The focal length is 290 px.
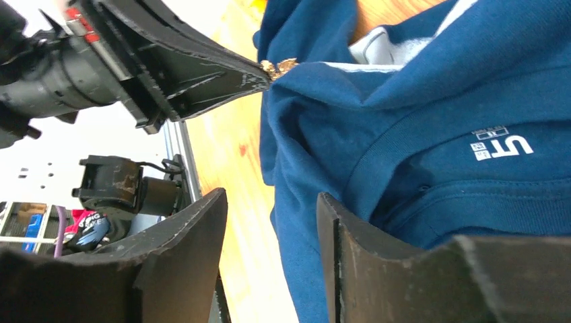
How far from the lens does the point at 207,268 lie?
0.113 metres

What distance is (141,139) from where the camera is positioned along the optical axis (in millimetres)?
747

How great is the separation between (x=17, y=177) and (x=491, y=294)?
0.497 m

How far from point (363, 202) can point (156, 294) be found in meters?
0.122

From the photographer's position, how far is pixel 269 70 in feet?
0.731

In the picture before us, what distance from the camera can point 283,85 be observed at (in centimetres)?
17.2

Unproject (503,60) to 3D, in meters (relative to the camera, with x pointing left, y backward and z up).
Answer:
(-0.089, -0.115, 0.040)

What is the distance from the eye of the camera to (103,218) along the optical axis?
706mm

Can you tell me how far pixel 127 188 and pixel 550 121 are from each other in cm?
45.8

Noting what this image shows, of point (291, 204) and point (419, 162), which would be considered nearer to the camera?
point (419, 162)

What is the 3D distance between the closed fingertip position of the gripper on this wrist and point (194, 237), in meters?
0.058

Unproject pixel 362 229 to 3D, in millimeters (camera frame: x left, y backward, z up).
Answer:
(-25, -90, -22)

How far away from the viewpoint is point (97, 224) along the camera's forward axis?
0.687m

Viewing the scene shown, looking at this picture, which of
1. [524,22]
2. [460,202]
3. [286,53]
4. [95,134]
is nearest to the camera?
[524,22]

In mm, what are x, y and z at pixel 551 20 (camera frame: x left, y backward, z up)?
(-98, -105, 51)

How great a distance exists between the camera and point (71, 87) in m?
0.209

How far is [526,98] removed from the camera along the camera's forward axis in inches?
4.82

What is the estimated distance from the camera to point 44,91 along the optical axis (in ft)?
0.706

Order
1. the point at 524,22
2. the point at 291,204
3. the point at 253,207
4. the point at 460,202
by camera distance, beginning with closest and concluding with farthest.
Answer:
the point at 524,22
the point at 460,202
the point at 291,204
the point at 253,207

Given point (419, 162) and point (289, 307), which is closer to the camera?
point (419, 162)

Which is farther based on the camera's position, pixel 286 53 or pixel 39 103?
pixel 286 53

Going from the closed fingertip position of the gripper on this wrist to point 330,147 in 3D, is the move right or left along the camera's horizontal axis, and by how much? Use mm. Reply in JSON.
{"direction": "right", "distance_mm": 35}

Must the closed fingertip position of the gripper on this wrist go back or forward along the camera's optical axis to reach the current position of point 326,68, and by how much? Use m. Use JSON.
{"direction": "forward", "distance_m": 0.020}

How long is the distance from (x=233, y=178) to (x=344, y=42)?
233mm

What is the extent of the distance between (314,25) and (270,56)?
0.053 meters

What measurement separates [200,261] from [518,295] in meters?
0.094

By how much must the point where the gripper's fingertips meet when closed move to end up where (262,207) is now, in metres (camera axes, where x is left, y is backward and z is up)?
(0.016, -0.176, -0.036)
